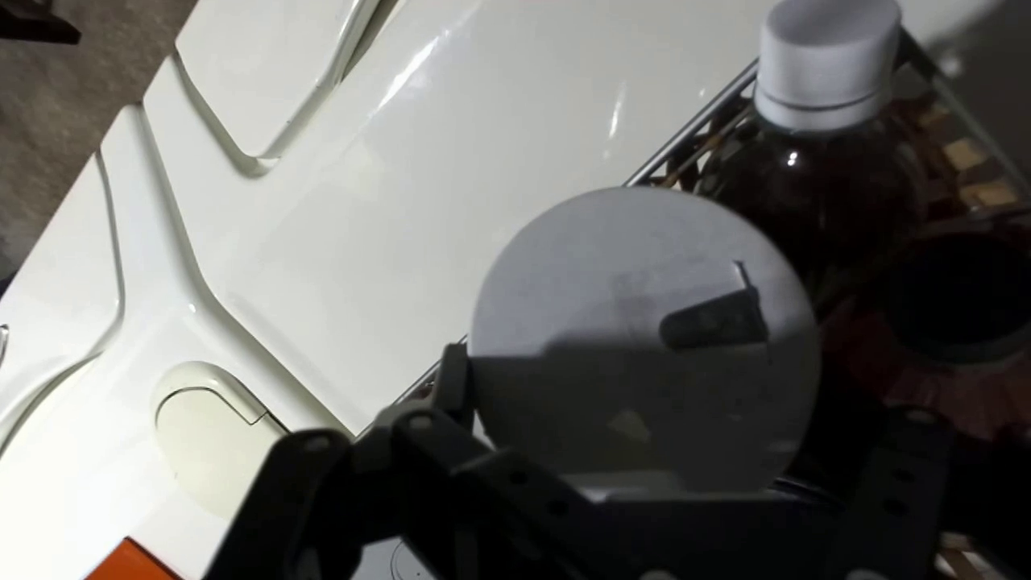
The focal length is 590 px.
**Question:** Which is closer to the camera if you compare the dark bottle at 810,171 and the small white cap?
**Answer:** the small white cap

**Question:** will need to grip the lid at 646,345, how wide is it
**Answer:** around 8.2 cm

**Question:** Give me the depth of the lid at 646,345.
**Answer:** around 14.1 cm

